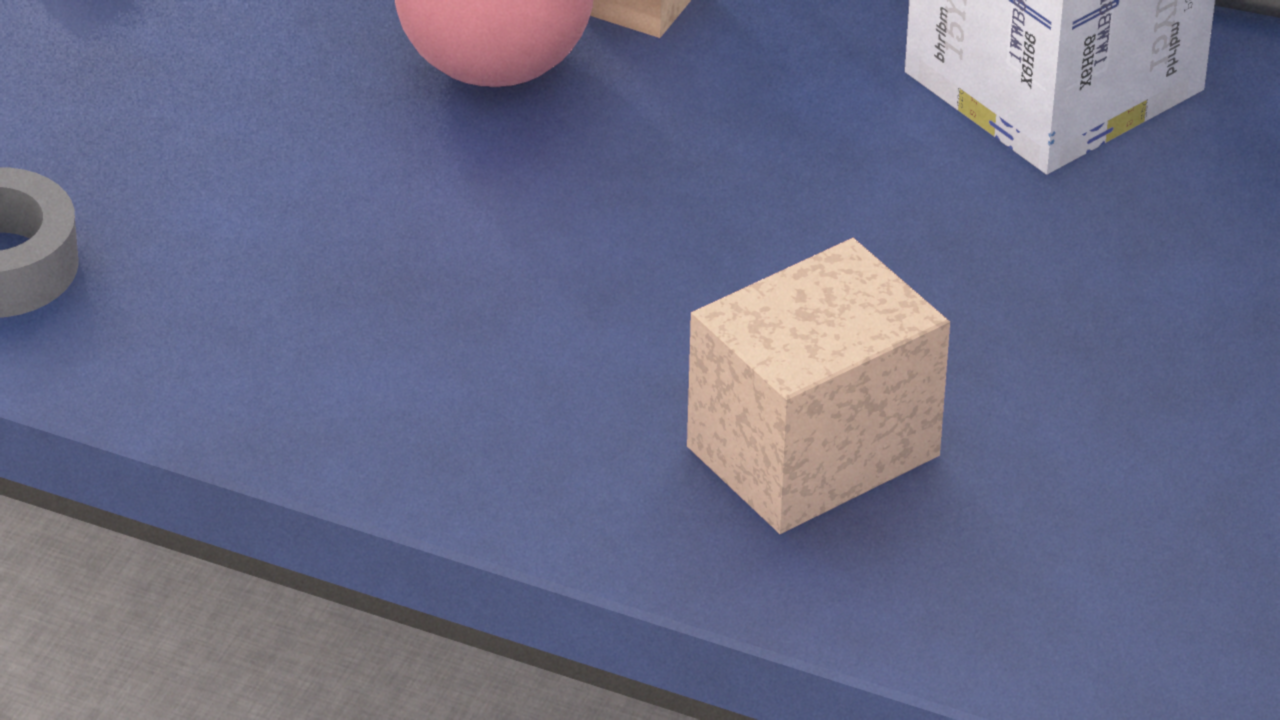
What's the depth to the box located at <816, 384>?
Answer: 1.39 metres
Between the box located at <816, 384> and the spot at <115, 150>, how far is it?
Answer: 0.29 metres
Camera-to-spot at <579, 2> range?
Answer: 1.56 metres
